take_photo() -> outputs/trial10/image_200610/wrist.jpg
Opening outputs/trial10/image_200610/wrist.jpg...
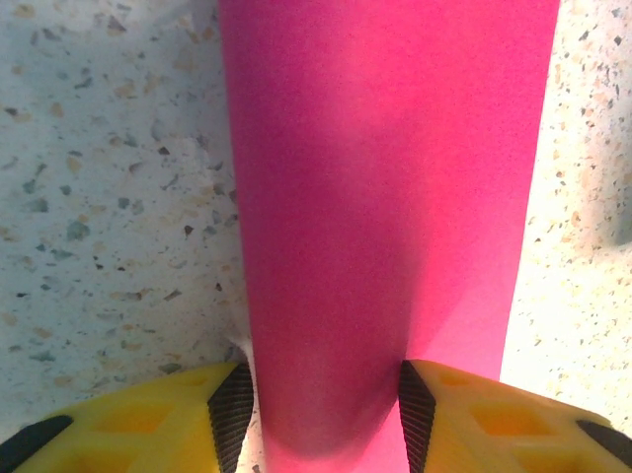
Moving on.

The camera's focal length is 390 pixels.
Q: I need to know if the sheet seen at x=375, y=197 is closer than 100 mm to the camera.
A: yep
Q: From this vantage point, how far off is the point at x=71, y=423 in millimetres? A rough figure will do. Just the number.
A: 61
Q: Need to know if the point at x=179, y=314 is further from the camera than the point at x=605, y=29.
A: nope
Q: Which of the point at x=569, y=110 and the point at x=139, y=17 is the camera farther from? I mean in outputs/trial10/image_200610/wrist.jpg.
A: point at x=569, y=110
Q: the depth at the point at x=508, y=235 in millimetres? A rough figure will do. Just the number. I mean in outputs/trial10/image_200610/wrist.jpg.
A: 110
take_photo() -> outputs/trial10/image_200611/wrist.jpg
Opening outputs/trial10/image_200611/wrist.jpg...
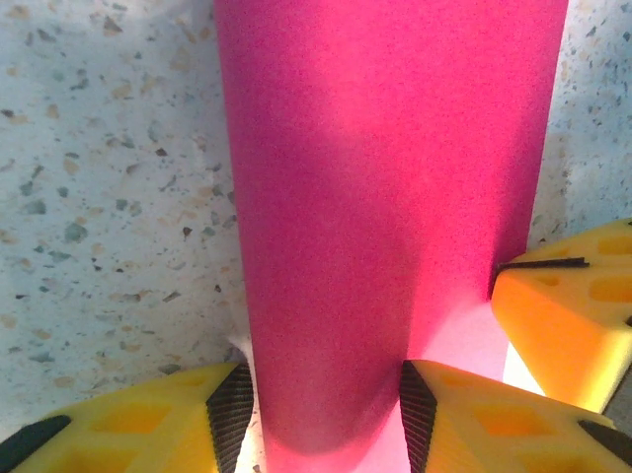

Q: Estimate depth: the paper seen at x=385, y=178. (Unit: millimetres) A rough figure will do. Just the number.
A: 82
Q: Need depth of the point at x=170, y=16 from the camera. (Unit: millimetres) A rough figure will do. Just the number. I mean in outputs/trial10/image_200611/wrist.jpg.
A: 62
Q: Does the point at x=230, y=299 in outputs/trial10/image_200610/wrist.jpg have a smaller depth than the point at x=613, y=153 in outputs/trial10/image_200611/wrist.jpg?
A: yep
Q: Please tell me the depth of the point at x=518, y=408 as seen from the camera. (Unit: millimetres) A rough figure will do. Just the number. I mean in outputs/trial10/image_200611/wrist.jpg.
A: 67
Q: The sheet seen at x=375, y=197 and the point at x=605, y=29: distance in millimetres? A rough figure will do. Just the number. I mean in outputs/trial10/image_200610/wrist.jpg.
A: 79
